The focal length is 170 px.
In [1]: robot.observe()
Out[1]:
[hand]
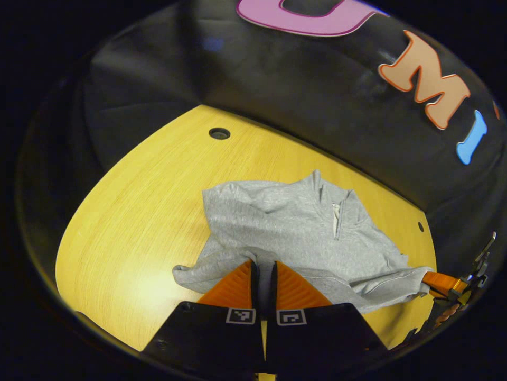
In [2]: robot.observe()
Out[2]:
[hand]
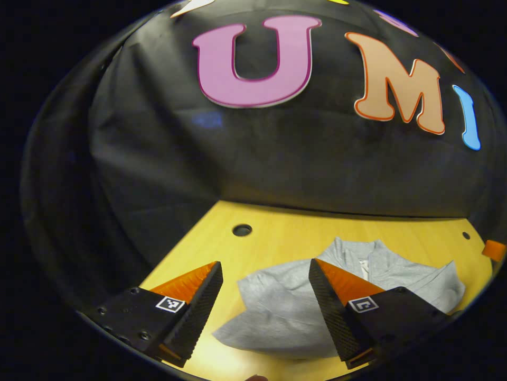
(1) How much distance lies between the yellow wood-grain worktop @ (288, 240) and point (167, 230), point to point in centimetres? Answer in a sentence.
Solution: In the real scene, the yellow wood-grain worktop @ (288, 240) and point (167, 230) are separated by 40.0 centimetres, point to point.
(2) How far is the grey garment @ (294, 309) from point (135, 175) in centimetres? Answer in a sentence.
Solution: From the grey garment @ (294, 309) to point (135, 175) it is 54.4 centimetres.
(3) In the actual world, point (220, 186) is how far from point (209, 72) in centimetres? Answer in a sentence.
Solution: Point (220, 186) and point (209, 72) are 34.0 centimetres apart.
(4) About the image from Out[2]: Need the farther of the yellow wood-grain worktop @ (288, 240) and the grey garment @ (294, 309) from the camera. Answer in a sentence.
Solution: Seen from the camera, of the yellow wood-grain worktop @ (288, 240) and the grey garment @ (294, 309) the further one is the yellow wood-grain worktop.
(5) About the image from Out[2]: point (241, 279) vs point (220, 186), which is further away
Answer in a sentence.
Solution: Comparing point (241, 279) with point (220, 186), the object at greater depth is point (220, 186).
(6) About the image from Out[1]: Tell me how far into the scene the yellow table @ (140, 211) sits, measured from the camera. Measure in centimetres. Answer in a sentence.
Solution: The camera is separated from the yellow table @ (140, 211) by 22.2 centimetres.
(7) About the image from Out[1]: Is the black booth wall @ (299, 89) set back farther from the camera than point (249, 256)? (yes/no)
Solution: yes
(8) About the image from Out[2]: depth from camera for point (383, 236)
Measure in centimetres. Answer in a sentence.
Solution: The range from the camera to point (383, 236) is 35.2 centimetres.
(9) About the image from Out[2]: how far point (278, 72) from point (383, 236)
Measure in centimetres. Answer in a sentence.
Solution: Point (278, 72) and point (383, 236) are 53.1 centimetres apart.
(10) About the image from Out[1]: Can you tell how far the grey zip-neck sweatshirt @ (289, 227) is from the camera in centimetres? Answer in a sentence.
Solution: The grey zip-neck sweatshirt @ (289, 227) appears at a camera distance of 26.7 centimetres.
